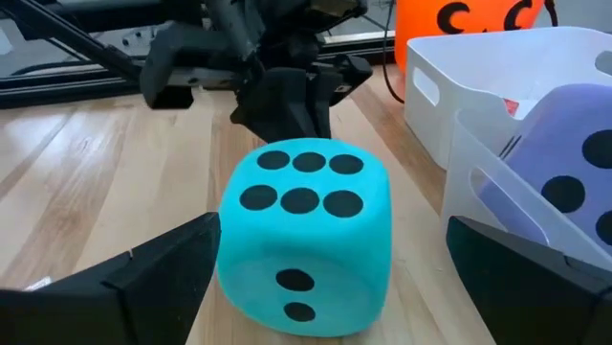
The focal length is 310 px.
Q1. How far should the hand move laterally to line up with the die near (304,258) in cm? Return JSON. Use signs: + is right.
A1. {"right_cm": -1}

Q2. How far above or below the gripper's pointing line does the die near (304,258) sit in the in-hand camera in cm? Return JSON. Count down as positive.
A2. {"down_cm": 2}

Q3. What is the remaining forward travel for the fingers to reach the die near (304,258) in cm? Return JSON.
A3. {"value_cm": 1}

